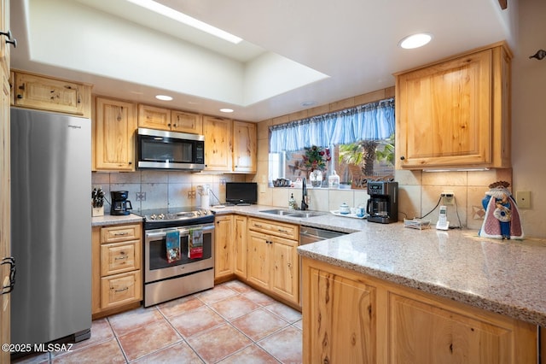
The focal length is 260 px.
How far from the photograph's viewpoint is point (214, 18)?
1.39 meters

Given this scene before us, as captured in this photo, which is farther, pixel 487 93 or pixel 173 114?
pixel 173 114

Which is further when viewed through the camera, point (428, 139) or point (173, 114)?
point (173, 114)

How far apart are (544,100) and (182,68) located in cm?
282

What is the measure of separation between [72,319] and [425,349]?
2.46 m

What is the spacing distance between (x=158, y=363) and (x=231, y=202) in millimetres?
2205

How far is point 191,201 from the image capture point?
352 cm

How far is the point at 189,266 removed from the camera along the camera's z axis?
9.29 ft

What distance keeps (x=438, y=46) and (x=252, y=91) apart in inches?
72.2

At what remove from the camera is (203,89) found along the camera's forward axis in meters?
2.69

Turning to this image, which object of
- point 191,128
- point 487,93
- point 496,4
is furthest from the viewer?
point 191,128

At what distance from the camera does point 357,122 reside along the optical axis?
8.82 ft

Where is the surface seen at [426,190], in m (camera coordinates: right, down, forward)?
(1.28, 0.08, 2.18)

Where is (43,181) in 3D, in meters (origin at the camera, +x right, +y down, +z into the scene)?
(-1.68, 0.00, 1.90)

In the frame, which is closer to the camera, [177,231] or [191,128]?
[177,231]

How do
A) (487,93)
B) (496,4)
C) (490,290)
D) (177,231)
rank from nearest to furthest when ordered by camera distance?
(490,290) < (496,4) < (487,93) < (177,231)

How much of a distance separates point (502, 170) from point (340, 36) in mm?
1422

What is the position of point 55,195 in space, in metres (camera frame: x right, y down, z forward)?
(-1.63, 0.10, 1.95)

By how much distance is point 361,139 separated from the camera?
269 centimetres

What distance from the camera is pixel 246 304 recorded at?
2.67m

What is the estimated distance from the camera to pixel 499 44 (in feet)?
5.09

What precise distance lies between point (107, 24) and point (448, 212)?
10.3 feet

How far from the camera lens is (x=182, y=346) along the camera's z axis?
1999 mm
